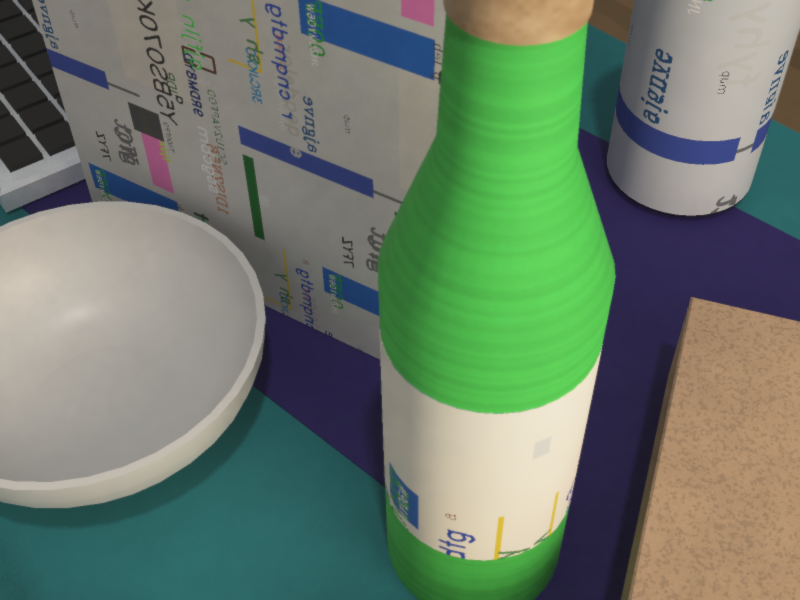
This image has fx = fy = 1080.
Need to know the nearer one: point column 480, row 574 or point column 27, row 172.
Point column 480, row 574.
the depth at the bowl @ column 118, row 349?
About 0.429 m.
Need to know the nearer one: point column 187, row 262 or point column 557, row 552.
Point column 557, row 552.
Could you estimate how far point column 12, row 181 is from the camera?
About 0.482 m.
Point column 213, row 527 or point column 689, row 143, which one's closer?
Point column 213, row 527.
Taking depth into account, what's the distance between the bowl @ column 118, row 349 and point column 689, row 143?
About 0.248 m.
